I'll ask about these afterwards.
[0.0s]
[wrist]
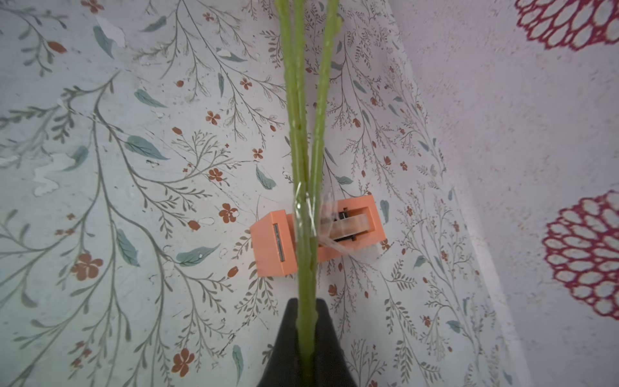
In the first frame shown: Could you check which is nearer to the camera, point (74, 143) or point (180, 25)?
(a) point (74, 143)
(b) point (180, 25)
(a)

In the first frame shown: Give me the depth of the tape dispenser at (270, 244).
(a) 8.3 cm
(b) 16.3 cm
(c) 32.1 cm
(b)

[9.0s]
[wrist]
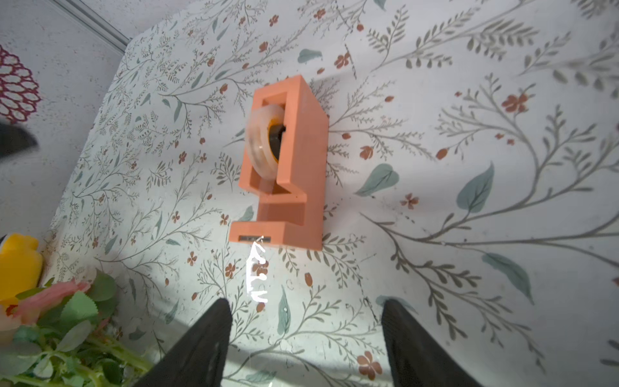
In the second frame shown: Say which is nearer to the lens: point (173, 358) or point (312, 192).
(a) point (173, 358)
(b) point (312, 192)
(a)

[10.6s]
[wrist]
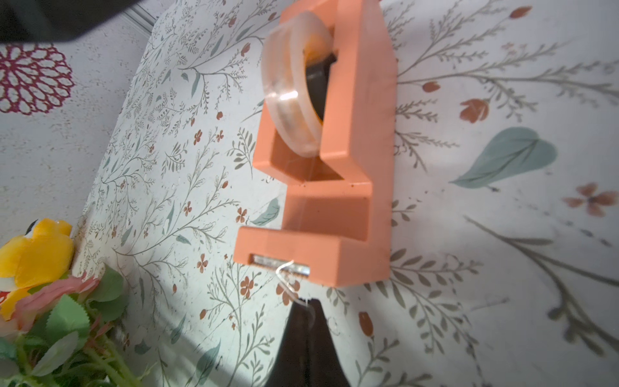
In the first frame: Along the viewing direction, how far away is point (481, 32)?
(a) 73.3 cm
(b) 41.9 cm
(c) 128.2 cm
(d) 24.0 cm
(b)

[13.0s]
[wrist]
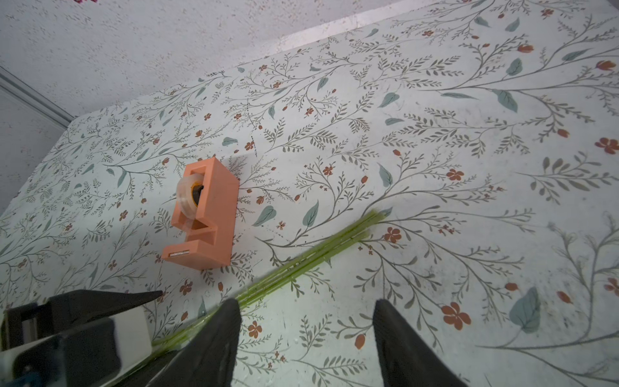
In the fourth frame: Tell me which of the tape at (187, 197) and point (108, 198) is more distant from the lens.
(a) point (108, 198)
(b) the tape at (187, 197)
(a)

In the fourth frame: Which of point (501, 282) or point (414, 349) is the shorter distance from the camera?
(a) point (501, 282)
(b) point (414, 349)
(b)

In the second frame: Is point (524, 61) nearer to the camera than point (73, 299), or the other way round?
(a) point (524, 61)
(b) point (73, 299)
(a)

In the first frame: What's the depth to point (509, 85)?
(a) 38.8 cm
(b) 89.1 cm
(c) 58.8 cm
(a)

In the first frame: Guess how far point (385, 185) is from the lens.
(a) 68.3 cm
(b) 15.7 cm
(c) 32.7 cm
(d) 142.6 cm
(c)

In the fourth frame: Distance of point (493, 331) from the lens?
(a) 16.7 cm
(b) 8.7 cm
(a)

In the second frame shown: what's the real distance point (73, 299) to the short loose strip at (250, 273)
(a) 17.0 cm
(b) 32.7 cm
(a)

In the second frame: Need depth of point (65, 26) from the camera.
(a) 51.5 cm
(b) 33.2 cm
(a)

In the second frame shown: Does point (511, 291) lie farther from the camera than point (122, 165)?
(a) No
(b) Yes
(a)

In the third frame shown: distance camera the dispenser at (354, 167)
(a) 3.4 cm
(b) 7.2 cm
(b)

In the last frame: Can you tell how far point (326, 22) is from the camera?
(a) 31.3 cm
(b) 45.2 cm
(b)

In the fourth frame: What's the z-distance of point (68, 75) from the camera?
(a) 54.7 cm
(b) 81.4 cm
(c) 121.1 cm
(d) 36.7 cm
(a)

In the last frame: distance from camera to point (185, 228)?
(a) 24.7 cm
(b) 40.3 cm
(a)

